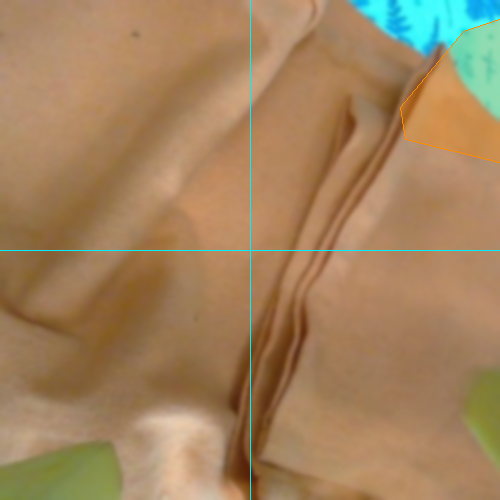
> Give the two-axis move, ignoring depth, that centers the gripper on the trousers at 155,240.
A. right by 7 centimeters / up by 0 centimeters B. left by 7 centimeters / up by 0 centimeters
B
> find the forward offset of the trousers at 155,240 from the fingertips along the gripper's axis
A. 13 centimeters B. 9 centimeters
A
